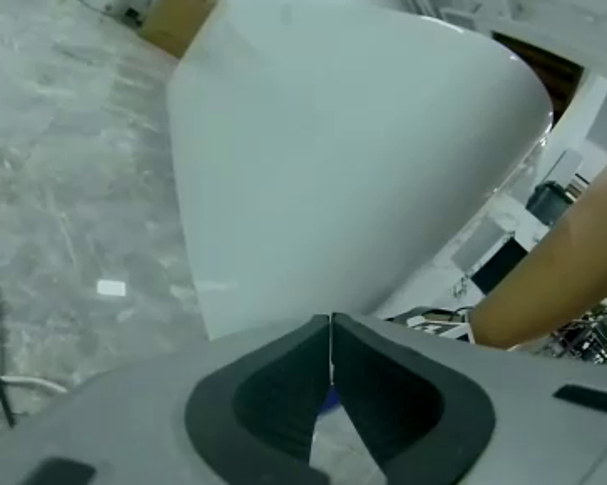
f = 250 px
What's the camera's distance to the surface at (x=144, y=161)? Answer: About 24.0 in
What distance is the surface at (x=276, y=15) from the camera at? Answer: About 17.6 in
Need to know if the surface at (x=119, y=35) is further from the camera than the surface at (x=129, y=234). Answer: Yes
